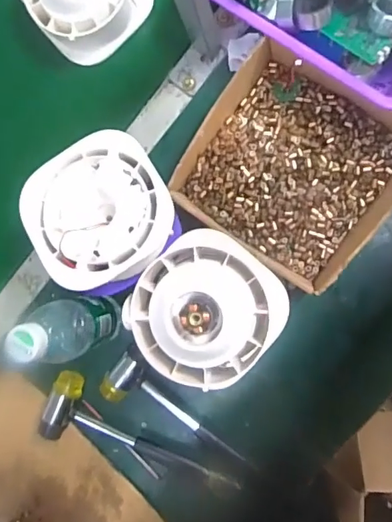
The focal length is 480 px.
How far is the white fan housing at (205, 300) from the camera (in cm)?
45.0
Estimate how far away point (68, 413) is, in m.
0.56
